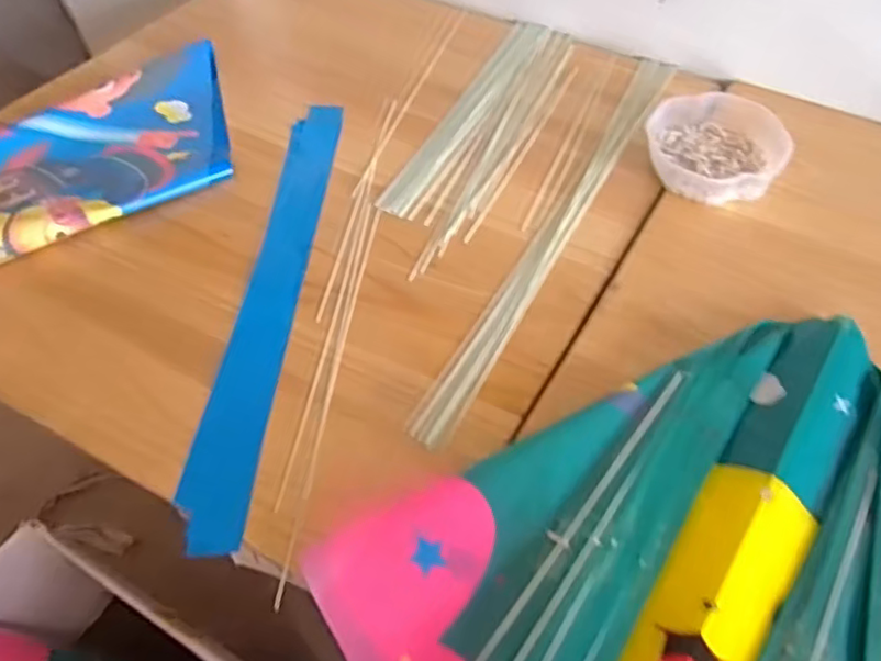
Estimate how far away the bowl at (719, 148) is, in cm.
78.2
